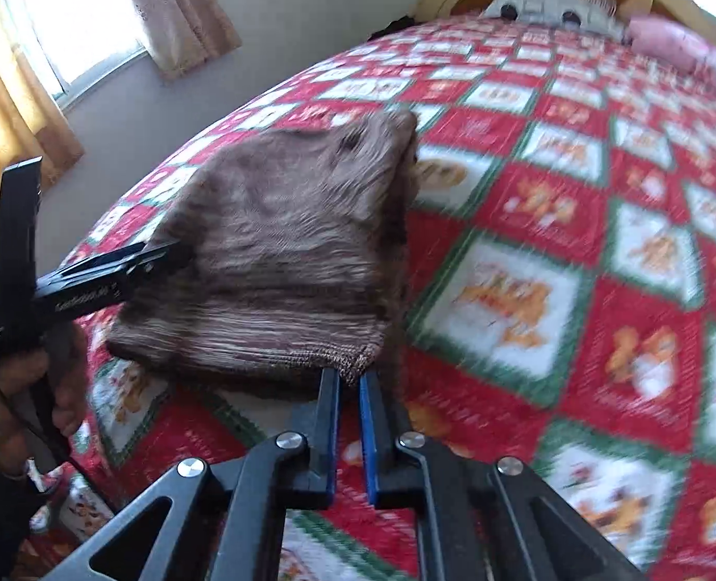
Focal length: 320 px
Compared with the point at (x=602, y=230), is the point at (x=474, y=173) farther from the camera? Yes or no?
yes

The point at (x=146, y=98) or the point at (x=331, y=545): which one is nearer the camera?
I'd say the point at (x=331, y=545).

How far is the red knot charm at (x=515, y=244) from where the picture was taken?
I don't see any red knot charm in this image.

